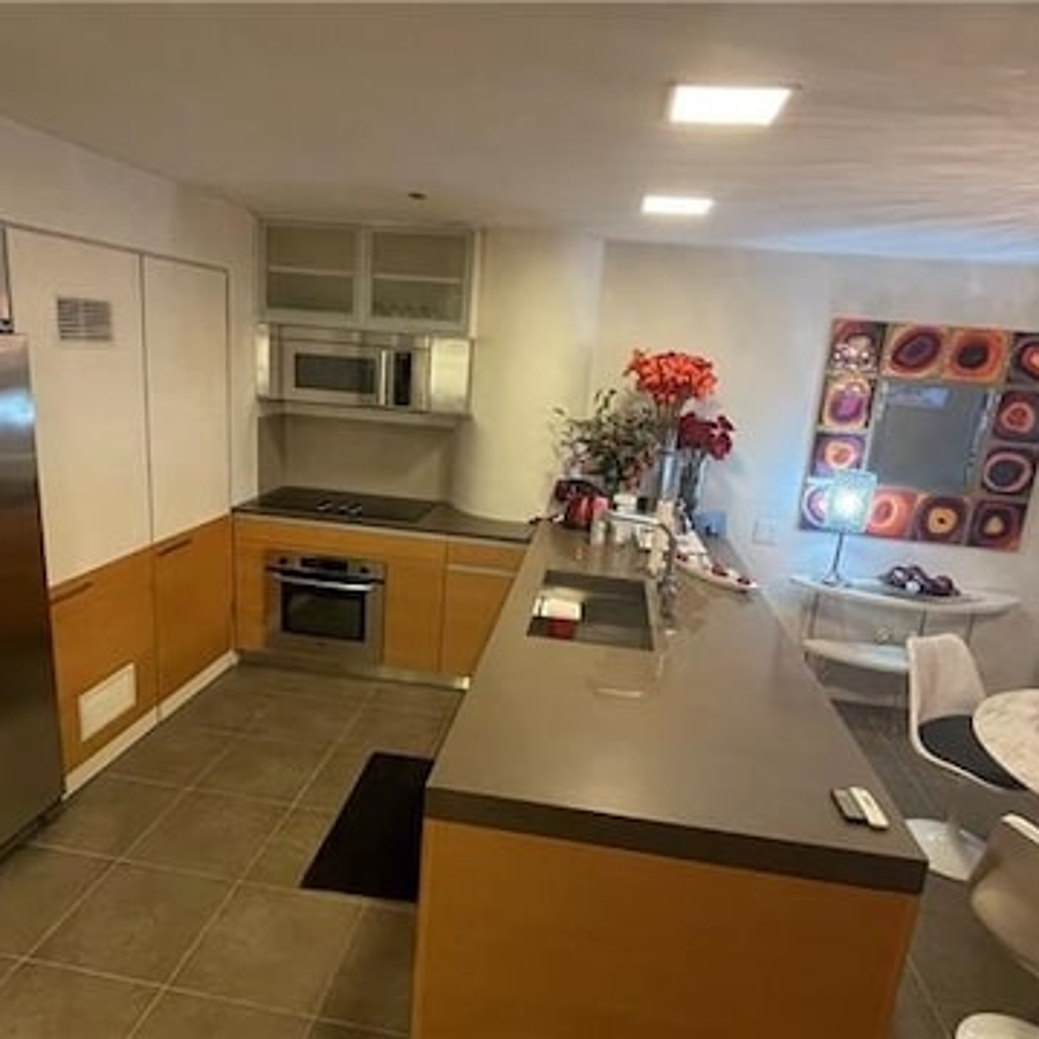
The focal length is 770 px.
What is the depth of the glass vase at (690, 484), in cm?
385.4
